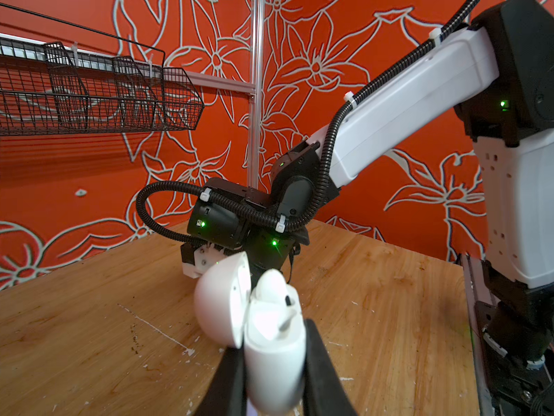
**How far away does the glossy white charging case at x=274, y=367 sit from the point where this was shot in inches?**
about 2.7in

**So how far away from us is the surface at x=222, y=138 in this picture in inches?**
about 32.3in

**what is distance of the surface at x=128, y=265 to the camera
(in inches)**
about 20.1in

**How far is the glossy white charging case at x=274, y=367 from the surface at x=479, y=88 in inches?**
about 11.5in

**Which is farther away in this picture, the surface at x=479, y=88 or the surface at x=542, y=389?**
the surface at x=542, y=389

